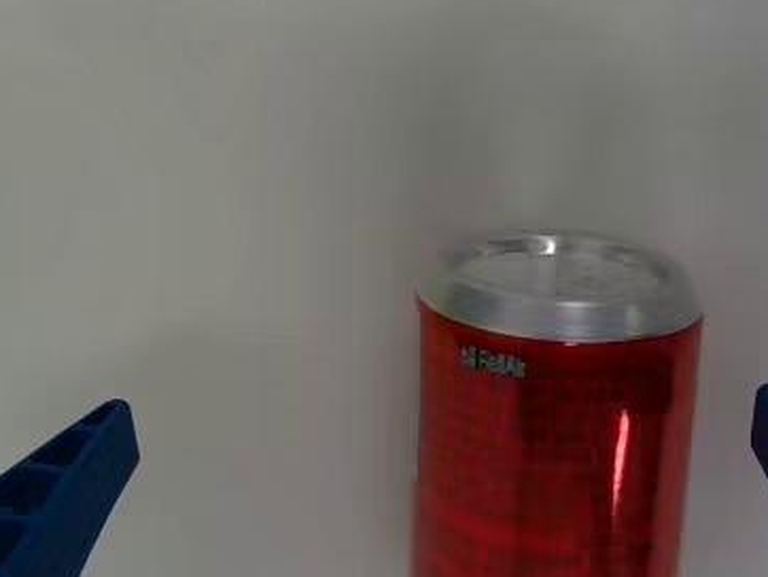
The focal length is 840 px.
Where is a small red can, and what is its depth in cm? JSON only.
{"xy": [554, 537], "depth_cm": 13.9}
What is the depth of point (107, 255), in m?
0.202
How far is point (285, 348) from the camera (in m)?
0.194
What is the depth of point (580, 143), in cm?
17.4
